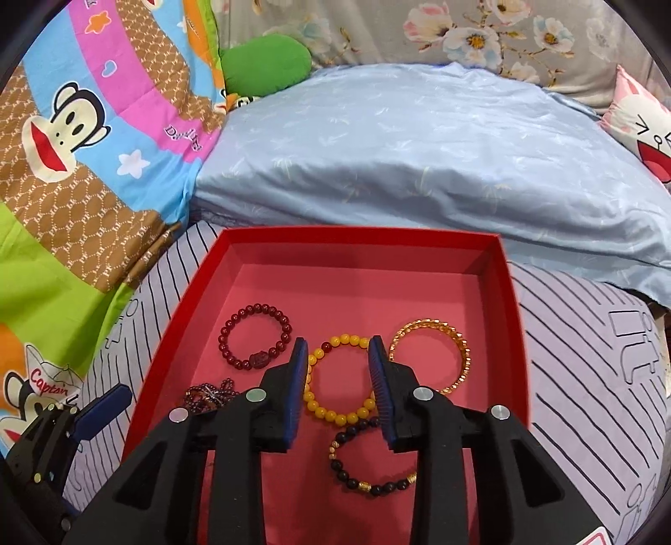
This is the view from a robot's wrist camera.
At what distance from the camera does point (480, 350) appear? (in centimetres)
About 16.5 centimetres
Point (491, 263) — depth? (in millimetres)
About 176 millimetres
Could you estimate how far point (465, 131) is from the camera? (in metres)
About 0.315 metres
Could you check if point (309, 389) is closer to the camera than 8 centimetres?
No
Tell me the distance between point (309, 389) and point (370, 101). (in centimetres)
About 53.3 centimetres
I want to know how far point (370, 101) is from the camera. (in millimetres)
About 442 millimetres
